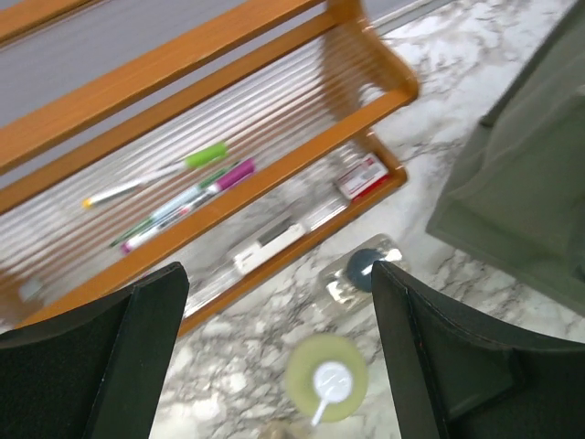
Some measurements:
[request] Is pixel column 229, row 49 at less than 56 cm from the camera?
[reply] Yep.
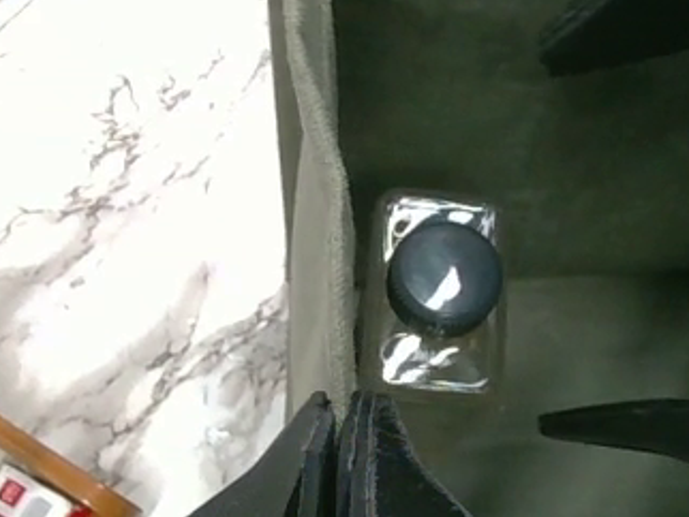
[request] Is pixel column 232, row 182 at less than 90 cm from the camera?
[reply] Yep.
